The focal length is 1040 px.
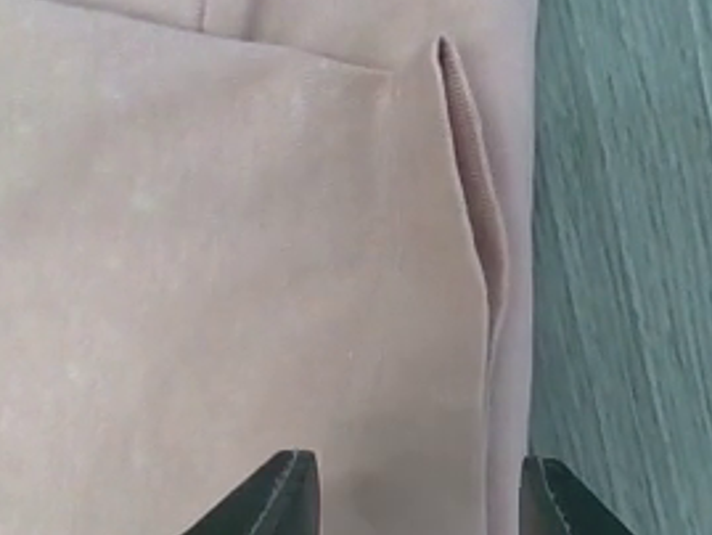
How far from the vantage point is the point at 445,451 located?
0.189m

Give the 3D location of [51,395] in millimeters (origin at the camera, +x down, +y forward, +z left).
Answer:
(23, 184, 53)

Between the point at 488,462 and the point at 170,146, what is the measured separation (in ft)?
0.266

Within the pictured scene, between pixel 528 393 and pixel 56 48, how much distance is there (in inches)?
4.12

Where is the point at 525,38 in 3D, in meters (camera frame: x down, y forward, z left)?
(-0.041, 0.190, -0.031)

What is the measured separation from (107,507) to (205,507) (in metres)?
0.017

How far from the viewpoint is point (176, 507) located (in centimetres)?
18.4

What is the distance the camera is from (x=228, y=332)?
0.617 ft

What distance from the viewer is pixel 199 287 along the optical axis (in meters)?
0.188

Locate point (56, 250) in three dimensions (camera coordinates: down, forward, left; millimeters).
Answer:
(-3, 187, 52)

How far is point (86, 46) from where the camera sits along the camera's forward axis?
19.1 cm

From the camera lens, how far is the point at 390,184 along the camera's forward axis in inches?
7.52

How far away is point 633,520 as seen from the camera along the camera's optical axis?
0.630ft

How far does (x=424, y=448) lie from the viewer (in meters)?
0.189

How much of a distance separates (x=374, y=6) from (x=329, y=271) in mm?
50

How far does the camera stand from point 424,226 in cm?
19.0

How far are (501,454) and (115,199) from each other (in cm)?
8.4

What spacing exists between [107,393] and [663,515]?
10.6cm
